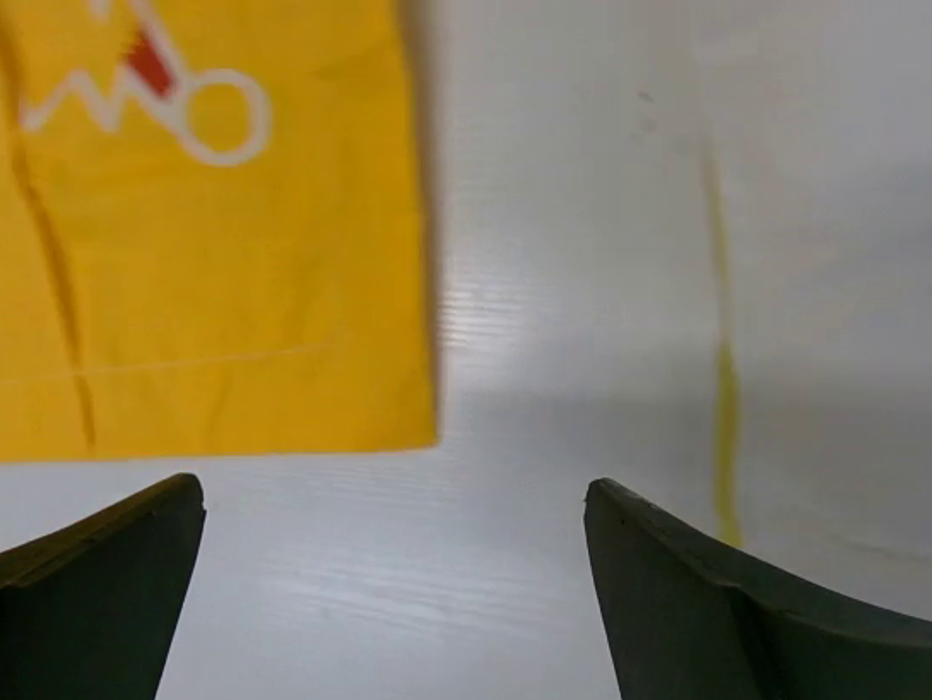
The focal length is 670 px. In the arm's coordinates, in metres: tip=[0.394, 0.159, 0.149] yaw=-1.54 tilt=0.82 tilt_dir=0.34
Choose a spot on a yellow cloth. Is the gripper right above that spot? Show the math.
Yellow cloth: pixel (137, 226)
Going straight down, the gripper lands at: (504, 422)
Error right in the image ≈ -0.168 m
Error up in the image ≈ 0.084 m
Image right, in the arm's axes = (cos(yaw), sin(yaw)) = (cos(-1.54), sin(-1.54)) = (0.031, -1.000)
Image up, in the arm's axes = (-sin(yaw), cos(yaw)) = (1.000, 0.031)
Move = error right × image right + error up × image up = -0.168 × (0.031, -1.000) + 0.084 × (1.000, 0.031) = (0.079, 0.171) m
Goal = tip + move = (0.394, 0.159) + (0.079, 0.171) = (0.473, 0.330) m
Distance to move = √(0.079² + 0.171²) = 0.188 m
Lined up (within 0.02 m)? 0.188 ≥ 0.02, so no
